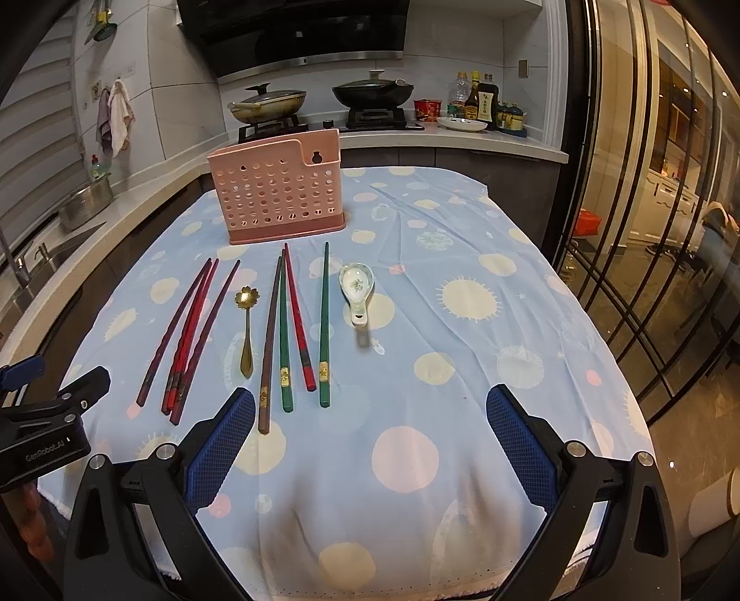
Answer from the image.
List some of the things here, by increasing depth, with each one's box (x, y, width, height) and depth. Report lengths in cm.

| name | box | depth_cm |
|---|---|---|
| brown wooden chopstick | [258, 255, 25, 180] | 20.6 |
| red chopstick | [170, 260, 70, 165] | 21.2 |
| green chopstick | [279, 250, 15, 163] | 21.5 |
| red chopstick | [136, 262, 73, 145] | 22.1 |
| green chopstick | [319, 242, 11, 166] | 22.8 |
| red chopstick | [166, 258, 53, 156] | 23.2 |
| red chopstick | [284, 243, 32, 149] | 24.2 |
| gold flower spoon | [235, 286, 24, 92] | 29.4 |
| white ceramic spoon | [339, 263, 35, 64] | 31.5 |
| pink plastic basket | [208, 129, 137, 116] | 35.4 |
| stainless steel pot | [227, 83, 79, 42] | 81.1 |
| black wok | [333, 70, 81, 40] | 81.2 |
| white plate | [437, 117, 50, 15] | 84.3 |

